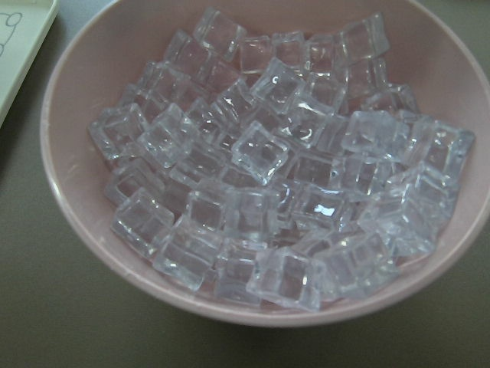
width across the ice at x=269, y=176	3 centimeters.
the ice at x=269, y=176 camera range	19 centimeters.
